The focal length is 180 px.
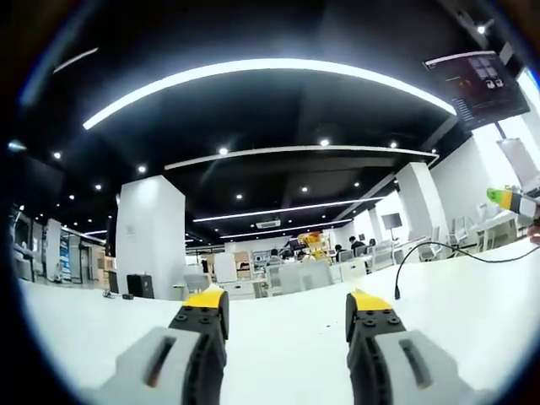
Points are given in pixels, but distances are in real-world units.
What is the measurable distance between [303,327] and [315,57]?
237.3 centimetres

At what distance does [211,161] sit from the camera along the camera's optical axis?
10.354ft

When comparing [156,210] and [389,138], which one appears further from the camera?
[389,138]

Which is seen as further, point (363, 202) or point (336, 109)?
point (363, 202)

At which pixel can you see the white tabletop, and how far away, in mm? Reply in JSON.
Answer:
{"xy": [278, 359], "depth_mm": 246}

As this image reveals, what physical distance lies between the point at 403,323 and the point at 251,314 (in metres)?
0.55

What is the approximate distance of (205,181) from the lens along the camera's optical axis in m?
3.73

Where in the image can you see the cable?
(439,244)

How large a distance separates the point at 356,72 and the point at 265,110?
1442mm

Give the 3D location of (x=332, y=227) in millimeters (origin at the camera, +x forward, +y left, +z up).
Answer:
(5960, -1652, -687)

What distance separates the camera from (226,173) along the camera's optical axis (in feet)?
11.81

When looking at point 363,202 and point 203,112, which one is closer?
point 203,112

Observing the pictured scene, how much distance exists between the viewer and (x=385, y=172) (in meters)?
4.50

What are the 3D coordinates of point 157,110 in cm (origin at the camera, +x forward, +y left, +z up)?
(179.1, 183.0, 140.5)

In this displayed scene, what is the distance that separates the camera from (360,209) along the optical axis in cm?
594.1

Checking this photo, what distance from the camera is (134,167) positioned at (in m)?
2.65

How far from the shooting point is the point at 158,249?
6.914 feet

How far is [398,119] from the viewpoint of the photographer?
2548mm

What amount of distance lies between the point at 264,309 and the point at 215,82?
2396 mm
